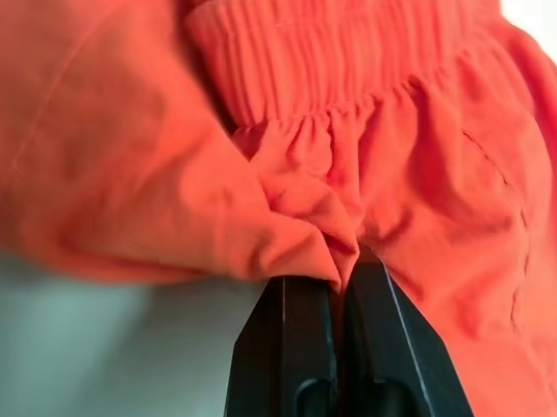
Is point column 471, row 341 in excess of 4.8 centimeters from the lens?
Answer: Yep
Is point column 528, row 177 nearer than 20 centimeters to the camera or not?
Answer: Yep
How far does the camera sit from point column 370, row 386?
Answer: 5.8 centimeters from the camera.
Can you tell me whether point column 416, row 300 or point column 338, row 241 is closer to the camera?
Answer: That's point column 338, row 241.
